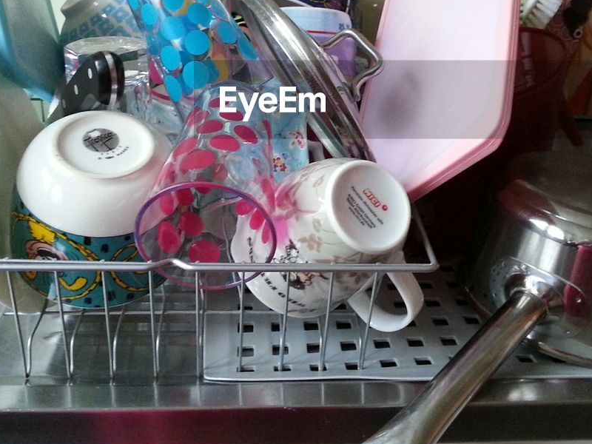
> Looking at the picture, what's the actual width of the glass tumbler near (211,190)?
78 millimeters
